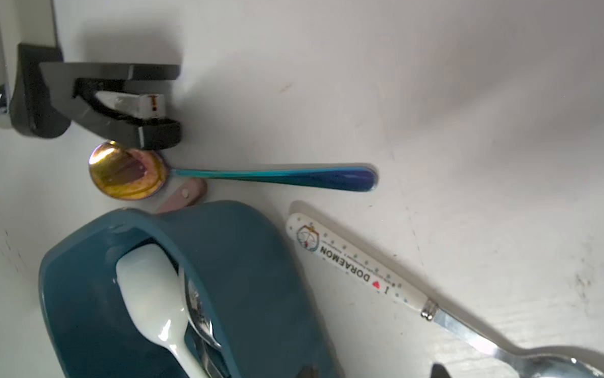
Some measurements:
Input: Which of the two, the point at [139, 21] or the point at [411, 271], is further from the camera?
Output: The point at [139, 21]
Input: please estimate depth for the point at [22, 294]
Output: 16.7 in
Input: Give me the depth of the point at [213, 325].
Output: 5.6 in
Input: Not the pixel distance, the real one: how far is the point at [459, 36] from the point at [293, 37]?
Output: 3.1 in
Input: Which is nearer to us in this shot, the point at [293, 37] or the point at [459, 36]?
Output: The point at [459, 36]
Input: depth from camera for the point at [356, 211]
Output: 6.6 in
